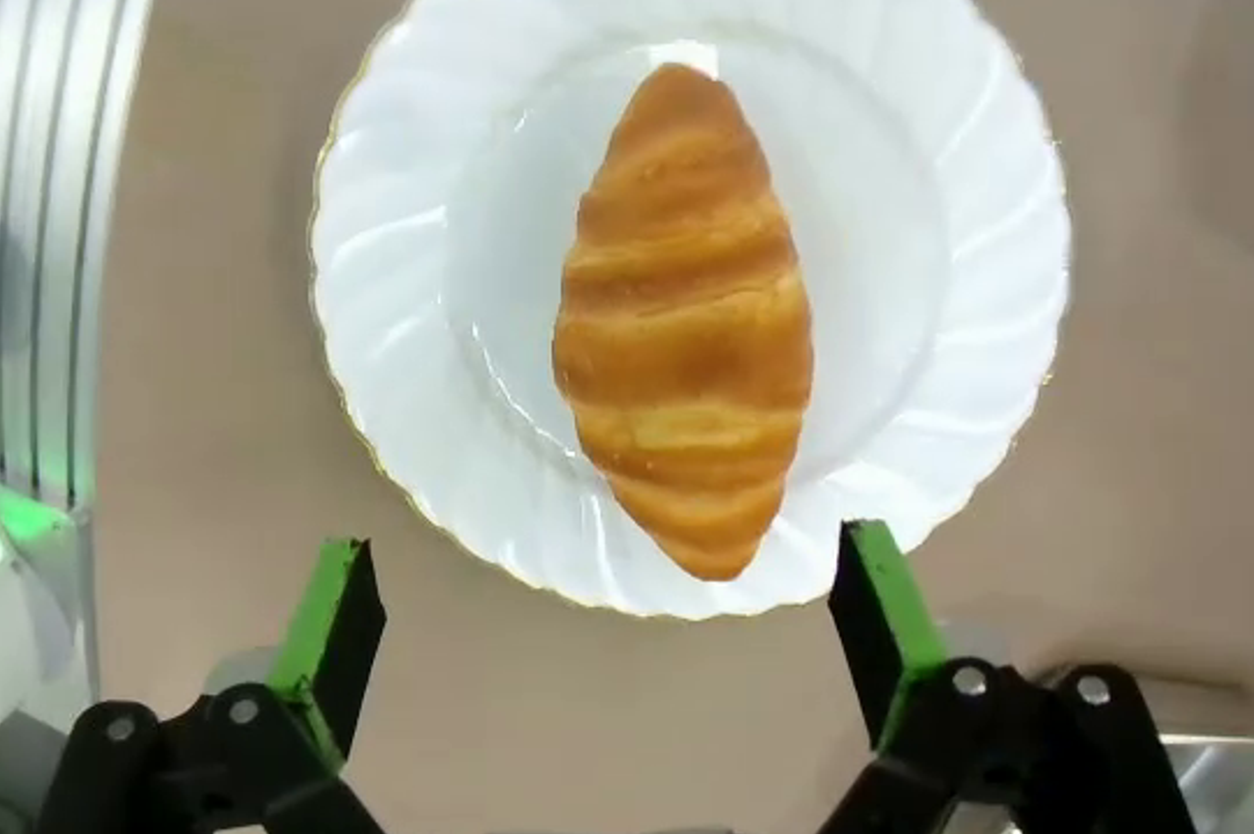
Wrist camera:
> Measure longest side of the bread seen at (682, 350). (Unit: cm) Number only.
12.4
> Verify: width of the bread seen at (682, 350) > 3.4 centimeters?
yes
> What depth would a depth sensor at the camera report for the white scalloped plate seen at (893, 112), in cm? Number only.
21.6
